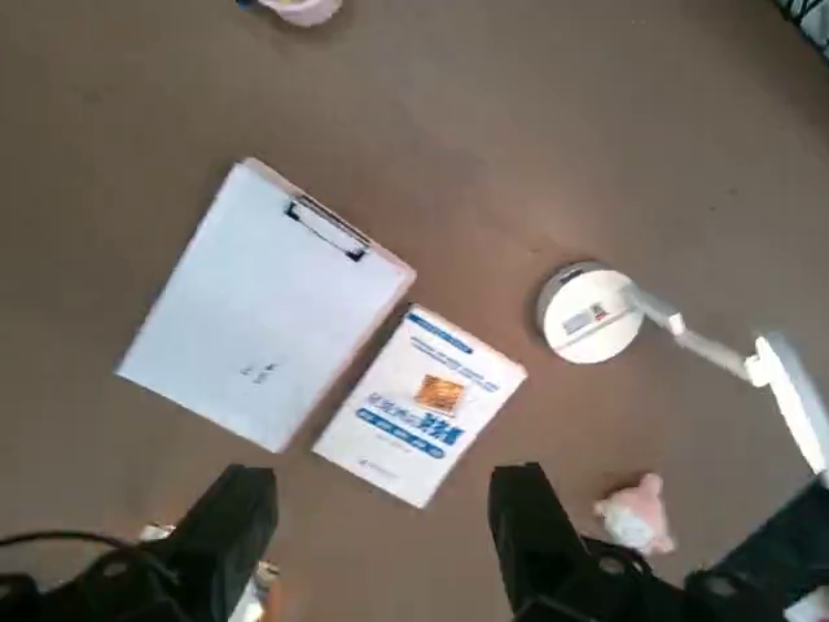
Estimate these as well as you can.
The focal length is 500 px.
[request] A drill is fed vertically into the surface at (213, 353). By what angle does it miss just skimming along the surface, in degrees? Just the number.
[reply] 89
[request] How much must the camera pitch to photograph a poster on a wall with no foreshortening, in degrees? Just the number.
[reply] 68
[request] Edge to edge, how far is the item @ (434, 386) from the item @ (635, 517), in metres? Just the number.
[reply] 0.22
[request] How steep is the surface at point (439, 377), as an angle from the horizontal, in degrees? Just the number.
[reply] 2
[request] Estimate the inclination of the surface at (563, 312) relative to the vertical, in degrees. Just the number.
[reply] 89
